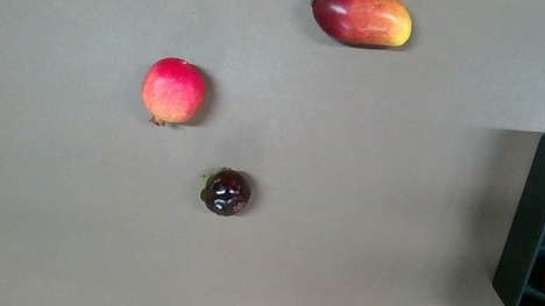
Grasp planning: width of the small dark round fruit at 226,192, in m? Approximately 0.057 m.
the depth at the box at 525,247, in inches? Approximately 21.2 in.
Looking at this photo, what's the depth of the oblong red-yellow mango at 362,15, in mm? Approximately 519 mm.
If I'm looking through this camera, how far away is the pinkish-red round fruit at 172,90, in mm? Approximately 533 mm.
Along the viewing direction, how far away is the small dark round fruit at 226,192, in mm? Approximately 570 mm.
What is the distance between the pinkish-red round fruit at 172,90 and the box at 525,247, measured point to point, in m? Approximately 0.461 m.
